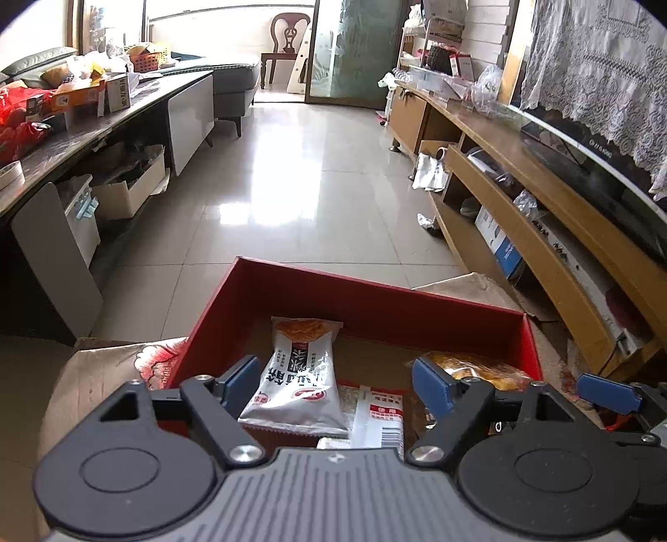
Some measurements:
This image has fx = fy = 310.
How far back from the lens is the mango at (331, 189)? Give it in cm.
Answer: not in this picture
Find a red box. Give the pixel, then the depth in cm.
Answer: (375, 298), 27.1 cm
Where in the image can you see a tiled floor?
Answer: (292, 183)
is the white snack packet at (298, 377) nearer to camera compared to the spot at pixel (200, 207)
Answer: yes
